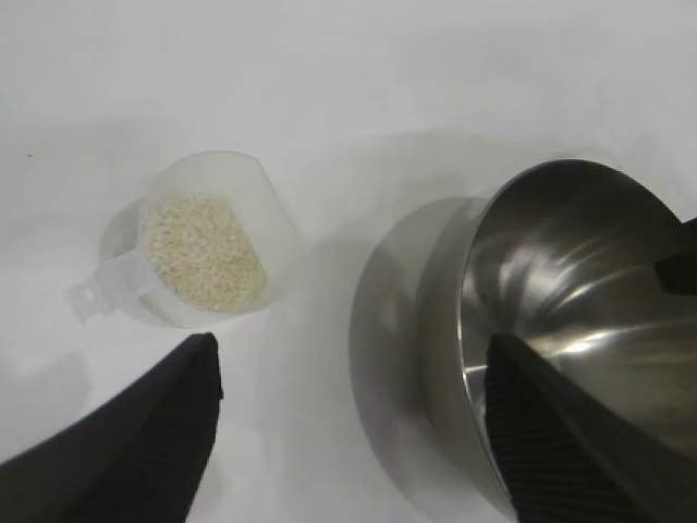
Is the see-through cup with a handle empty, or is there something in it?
The cup has something in it.
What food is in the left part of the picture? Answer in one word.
Rice
Tell me whether the scoop at (202, 255) is closer to the camera than the bowl at (545, 328). True or false?
True.
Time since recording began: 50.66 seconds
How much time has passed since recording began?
50.66 seconds
In terms of depth, which comes first from the camera: pixel (386, 276) or pixel (240, 268)?
Pixel (240, 268).
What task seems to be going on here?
The gripper seems to be handling a metal bowl next to a cup of rice, perhaps to move the rice into the bowl.
